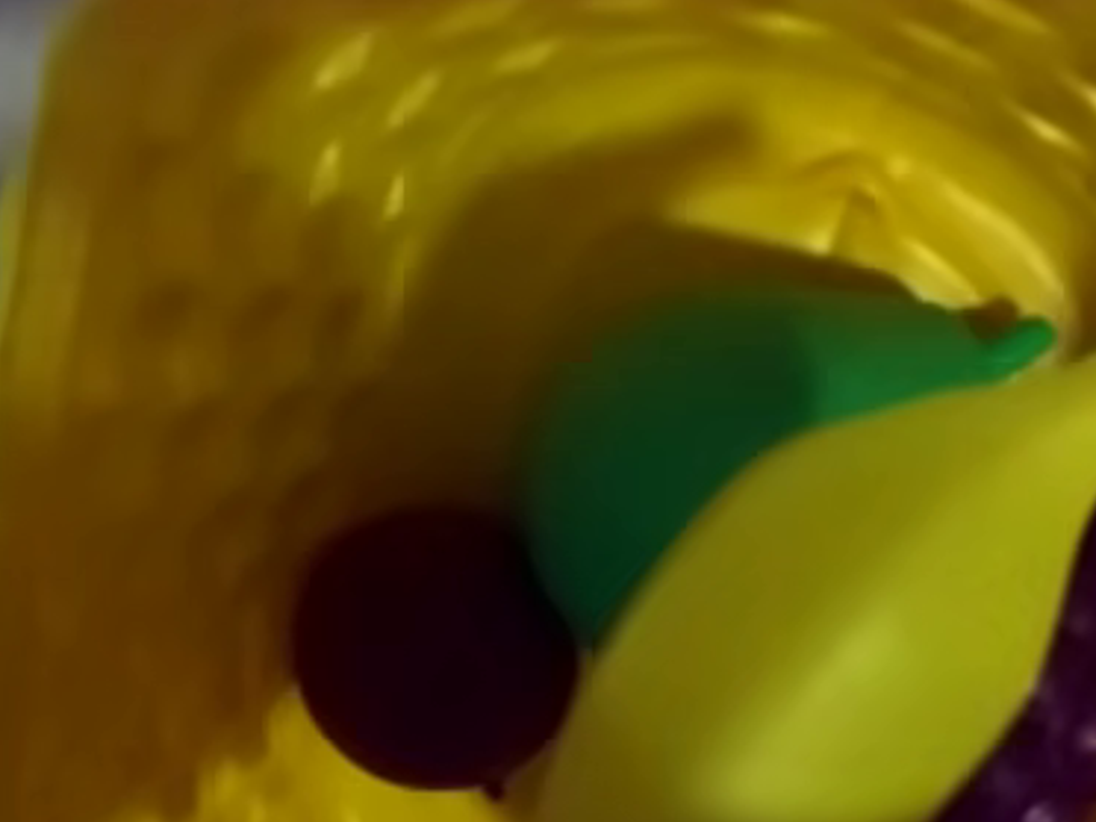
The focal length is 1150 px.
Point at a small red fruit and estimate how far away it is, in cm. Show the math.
Position in the image: (428, 646)
Opposite edges: (357, 522), (501, 786)
Size in the image = √((501 - 357)² + (786 - 522)²) = 301 px
Real size ≈ 5.0 cm
Distance = focal length · real size / size in the image = 1150 · 5.0 / 301 = 19.1 cm
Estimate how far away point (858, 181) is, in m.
0.189
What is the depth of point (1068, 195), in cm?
17.6
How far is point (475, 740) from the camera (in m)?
0.181
